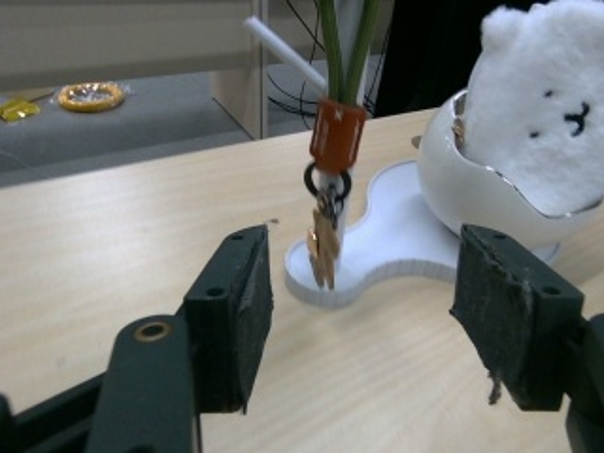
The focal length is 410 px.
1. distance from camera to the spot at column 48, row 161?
1.53 m
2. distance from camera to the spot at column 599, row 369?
0.06 m
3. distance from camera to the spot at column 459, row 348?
0.25 m
